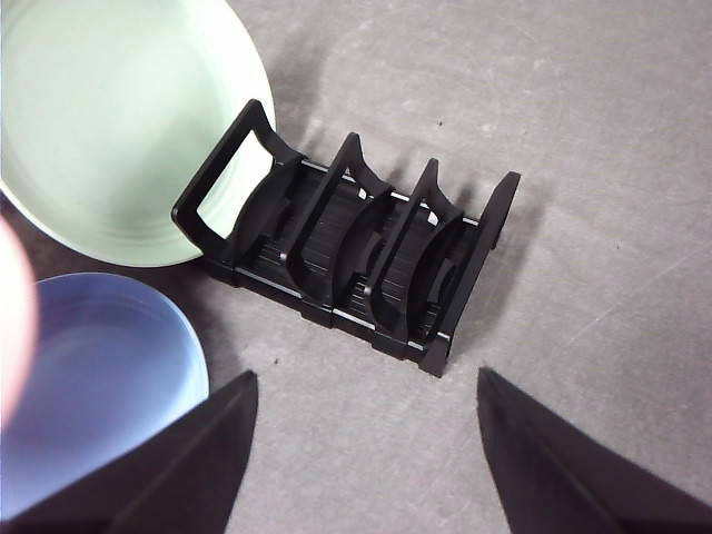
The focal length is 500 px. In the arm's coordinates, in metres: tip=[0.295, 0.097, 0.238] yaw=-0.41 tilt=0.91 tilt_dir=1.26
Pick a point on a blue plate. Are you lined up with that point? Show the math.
Blue plate: at (119, 369)
Where the gripper would land, going straight down: (404, 493)
Gap right in the image ≈ -0.194 m
Gap up in the image ≈ 0.078 m
Image right, in the arm's axes = (cos(yaw), sin(yaw)) = (cos(-0.41), sin(-0.41)) = (0.917, -0.399)
Image up, in the arm's axes = (-sin(yaw), cos(yaw)) = (0.399, 0.917)
Move = gap right * image right + gap up * image up = -0.194 * (0.917, -0.399) + 0.078 * (0.399, 0.917) = (-0.147, 0.149) m
Goal = tip + move = (0.295, 0.097) + (-0.147, 0.149) = (0.148, 0.246) m
Distance to move = sqrt((-0.147)^2 + 0.149^2) = 0.209 m
Lined up (within 0.02 m)? 0.209 >= 0.02, so no
